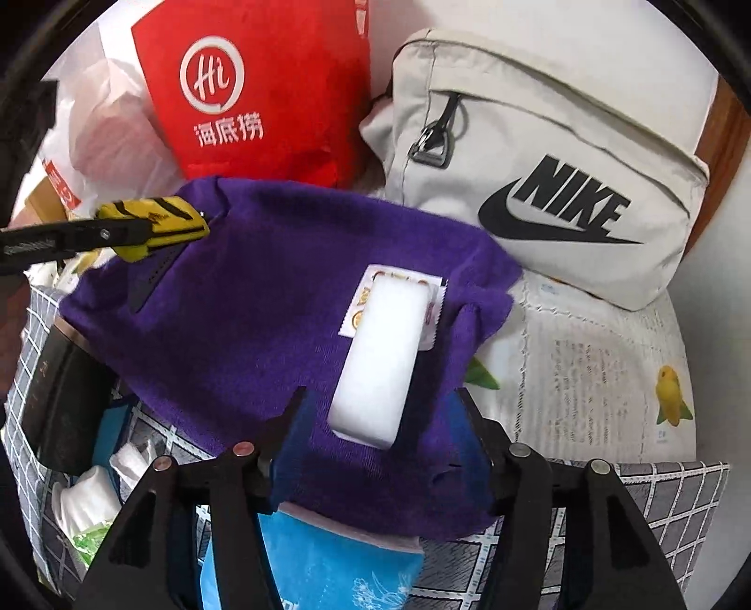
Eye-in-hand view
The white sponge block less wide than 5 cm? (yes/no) yes
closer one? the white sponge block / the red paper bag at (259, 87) the white sponge block
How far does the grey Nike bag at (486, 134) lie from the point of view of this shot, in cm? ~16.5 cm
